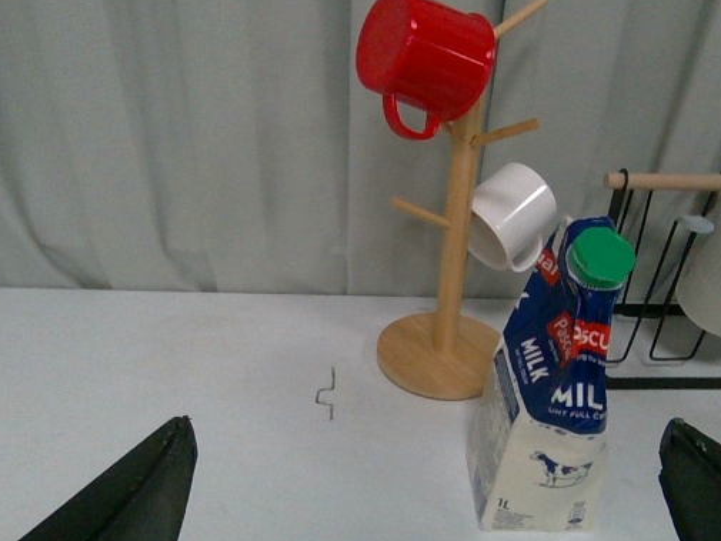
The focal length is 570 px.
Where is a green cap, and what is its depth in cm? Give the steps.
Pixel: (601, 257)
Endpoints: (578, 236), (623, 280)
Size in pixels = √((623 - 578)² + (280 - 236)²) = 63 px
Actual size ≈ 3.2 cm
Depth = focal length × actual size / size in pixels = 570 × 3.2 / 63 = 29.0 cm
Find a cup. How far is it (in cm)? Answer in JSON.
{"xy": [424, 52], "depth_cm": 35.0}
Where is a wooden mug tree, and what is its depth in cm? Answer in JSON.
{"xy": [437, 354], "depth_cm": 52.4}
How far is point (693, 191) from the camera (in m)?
0.523
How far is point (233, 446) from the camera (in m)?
0.443
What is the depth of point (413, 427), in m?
0.464
